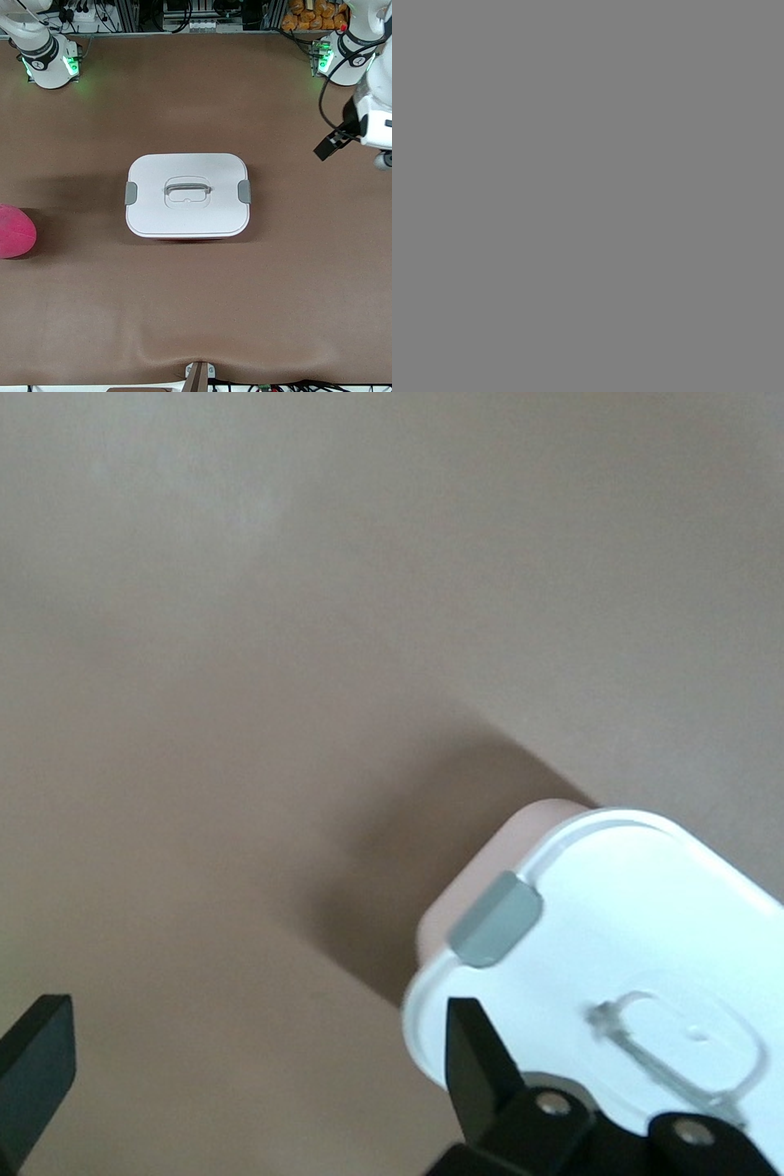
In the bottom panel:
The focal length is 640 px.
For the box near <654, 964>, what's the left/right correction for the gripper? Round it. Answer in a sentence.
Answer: For the fingers to line up with the box near <654, 964>, the hand should shift 25 cm right.
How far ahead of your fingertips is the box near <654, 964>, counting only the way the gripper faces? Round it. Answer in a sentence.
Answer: The box near <654, 964> lies ahead of the gripper tips, along the gripper axis, by 25 cm.
